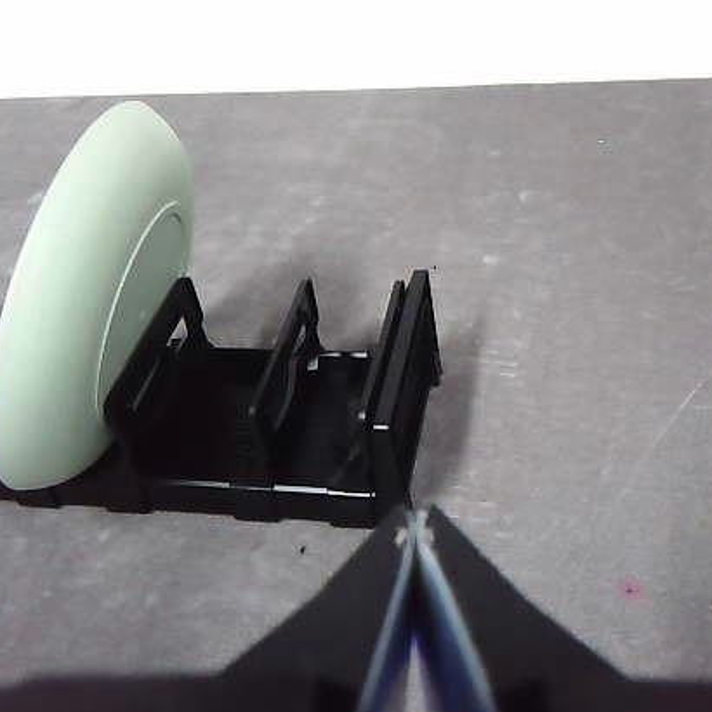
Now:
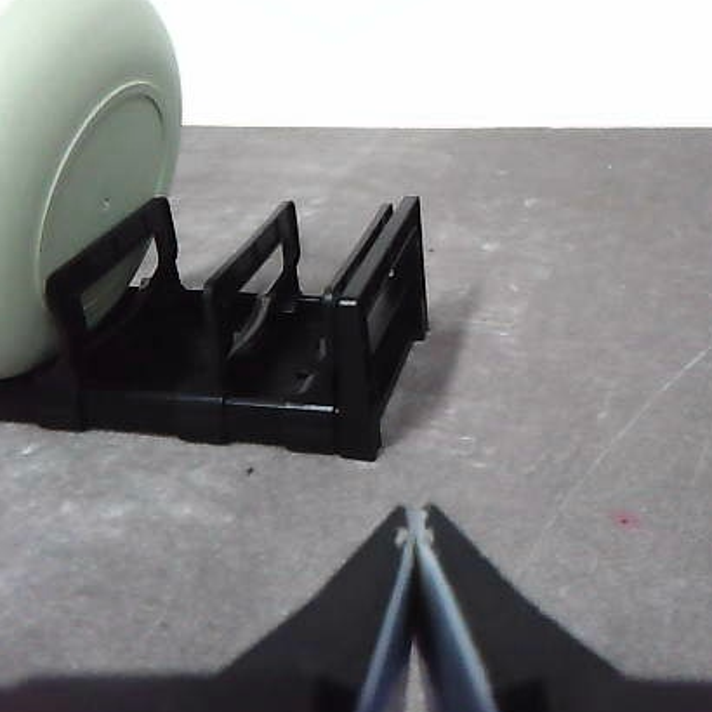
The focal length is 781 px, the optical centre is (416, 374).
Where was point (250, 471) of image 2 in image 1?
[303, 551]
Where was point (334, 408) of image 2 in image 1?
[371, 494]
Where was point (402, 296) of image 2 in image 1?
[419, 365]
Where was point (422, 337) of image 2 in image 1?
[437, 383]
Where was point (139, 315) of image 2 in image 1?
[177, 386]
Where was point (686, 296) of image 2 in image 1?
[678, 319]
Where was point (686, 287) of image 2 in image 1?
[678, 308]
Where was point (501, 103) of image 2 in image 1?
[487, 59]
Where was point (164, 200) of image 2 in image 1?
[187, 280]
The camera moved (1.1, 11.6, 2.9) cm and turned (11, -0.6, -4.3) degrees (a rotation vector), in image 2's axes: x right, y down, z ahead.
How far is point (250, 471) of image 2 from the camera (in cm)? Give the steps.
Same point in image 1: (303, 551)
Lens distortion: small
With the camera's turn undone = (303, 551) rotated by (-11, 0.6, 4.3) degrees = (285, 708)
Disparity in y = 708 - 471 = 237 px
Pixels from centre = 708 - 374 = 334 px
Depth = (focal length * move down - pixels from centre * move ahead) / disparity = (781 * 11.6 - 334 * 2.9) / 237 = (9059.6 - 968.6) / 237 = 8091 / 237 = 34.1 cm
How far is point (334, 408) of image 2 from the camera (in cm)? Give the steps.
Same point in image 1: (371, 494)
Lens distortion: small
With the camera's turn undone = (371, 494) rotated by (-11, 0.6, 4.3) degrees = (362, 650)
Disparity in y = 650 - 408 = 242 px
Pixels from centre = 650 - 374 = 276 px
Depth = (focal length * move down - pixels from centre * move ahead) / disparity = (781 * 11.6 - 276 * 2.9) / 242 = (9059.6 - 800.4) / 242 = 8259.2 / 242 = 34.1 cm
